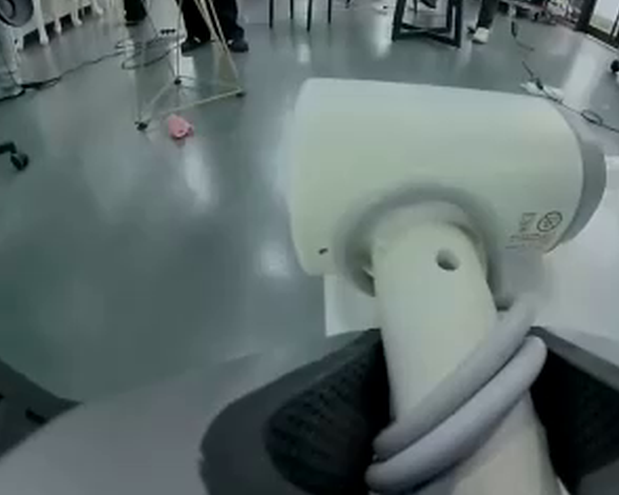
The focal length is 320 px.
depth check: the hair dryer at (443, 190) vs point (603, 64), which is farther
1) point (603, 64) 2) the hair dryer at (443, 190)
1
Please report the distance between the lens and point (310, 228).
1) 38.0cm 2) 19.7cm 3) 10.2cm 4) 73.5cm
3
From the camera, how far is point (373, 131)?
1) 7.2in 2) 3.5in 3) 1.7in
2
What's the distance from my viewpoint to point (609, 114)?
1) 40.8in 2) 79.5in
1
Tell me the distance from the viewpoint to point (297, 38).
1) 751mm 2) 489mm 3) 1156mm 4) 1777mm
4
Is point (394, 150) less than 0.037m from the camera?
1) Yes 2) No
2
